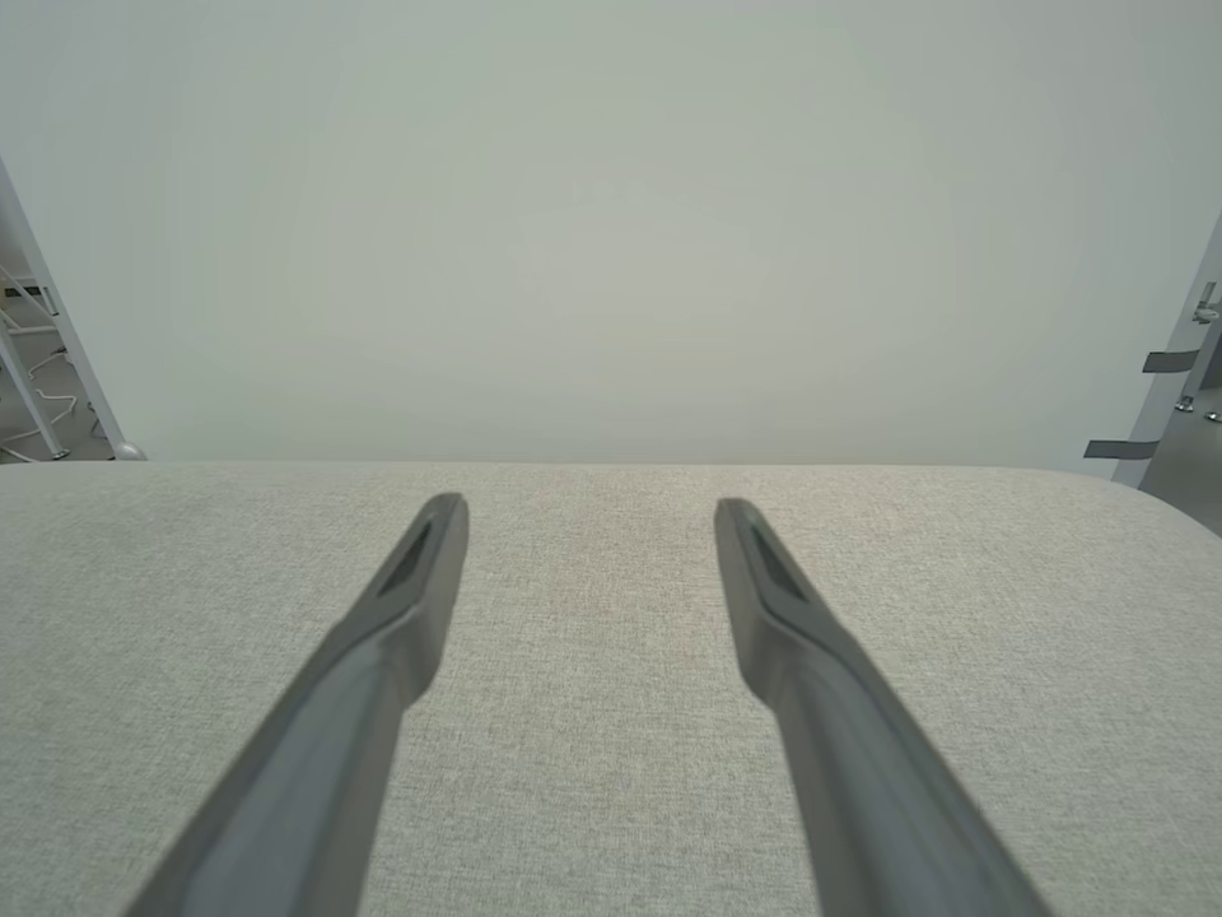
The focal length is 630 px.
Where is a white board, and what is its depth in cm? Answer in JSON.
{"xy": [663, 231], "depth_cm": 56.3}
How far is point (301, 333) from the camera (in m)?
0.686
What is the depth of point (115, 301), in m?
0.710
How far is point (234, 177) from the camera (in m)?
0.612
